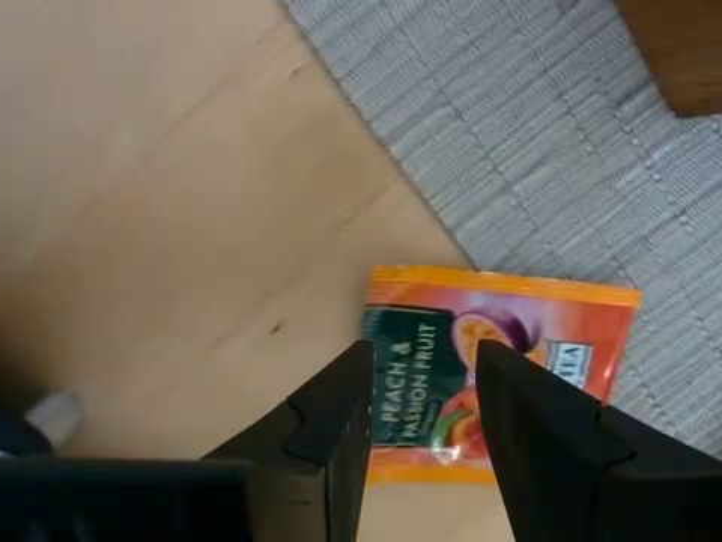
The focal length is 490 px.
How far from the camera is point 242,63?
0.113m

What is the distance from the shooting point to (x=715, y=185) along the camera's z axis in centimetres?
13.1

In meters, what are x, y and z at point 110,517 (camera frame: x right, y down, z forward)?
(-0.018, 0.018, 0.034)

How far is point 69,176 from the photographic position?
0.114m

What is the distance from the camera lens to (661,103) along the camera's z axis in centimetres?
12.5

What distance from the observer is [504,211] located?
0.127 m

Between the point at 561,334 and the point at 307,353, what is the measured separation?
0.232ft

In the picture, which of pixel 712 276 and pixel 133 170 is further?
pixel 712 276

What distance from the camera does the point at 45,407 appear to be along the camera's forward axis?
12.2 cm

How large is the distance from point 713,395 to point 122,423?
17.2 centimetres

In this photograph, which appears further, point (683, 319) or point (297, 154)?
point (683, 319)

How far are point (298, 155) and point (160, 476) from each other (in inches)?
3.74

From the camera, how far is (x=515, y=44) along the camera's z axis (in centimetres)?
11.9

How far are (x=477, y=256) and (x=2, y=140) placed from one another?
0.117m

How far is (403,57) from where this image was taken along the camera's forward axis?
0.117 metres

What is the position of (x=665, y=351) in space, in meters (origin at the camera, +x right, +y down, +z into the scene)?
(0.089, 0.024, 0.141)

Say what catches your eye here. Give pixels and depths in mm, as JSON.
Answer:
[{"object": "red-orange sachet", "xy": [461, 393], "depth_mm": 135}]
